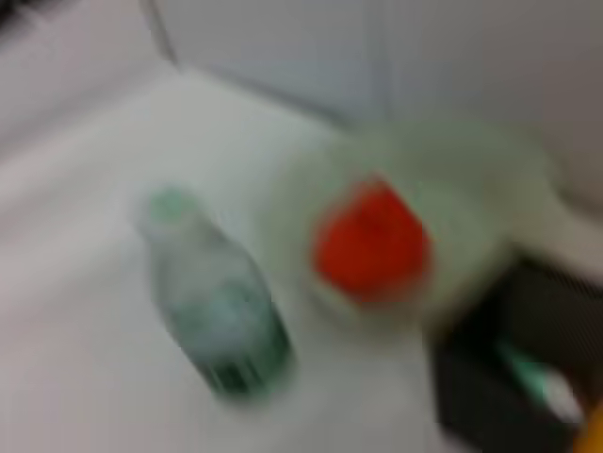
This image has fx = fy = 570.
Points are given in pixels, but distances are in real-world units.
measured distance pixel (211, 66) to pixel (171, 431) - 505 mm
pixel (192, 153) depth value - 676 mm
farther from camera (pixel (268, 141) vs pixel (242, 205)) - Pixel (268, 141)
range to pixel (265, 48) - 636 mm
pixel (248, 229) depth value - 539 mm
depth at pixel (171, 431) - 379 mm
viewer distance to pixel (211, 66) - 747 mm
